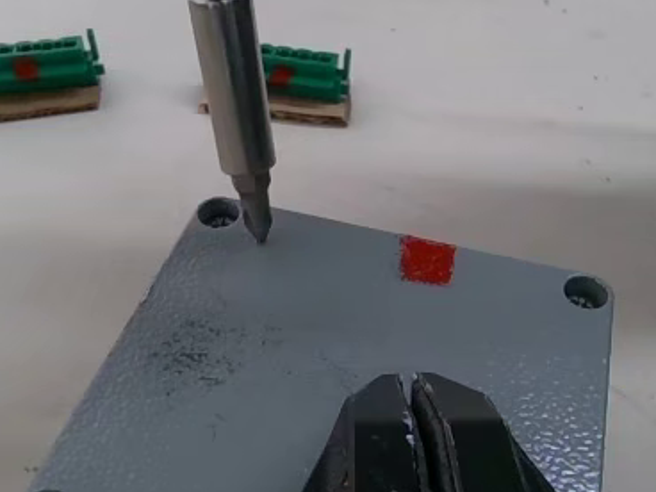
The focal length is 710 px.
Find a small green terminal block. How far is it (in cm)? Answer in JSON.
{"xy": [41, 65], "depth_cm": 22.0}
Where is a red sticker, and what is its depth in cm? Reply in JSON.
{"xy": [425, 261], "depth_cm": 12.1}
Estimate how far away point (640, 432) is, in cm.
16.4
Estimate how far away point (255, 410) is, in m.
0.10
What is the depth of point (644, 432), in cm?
16.4
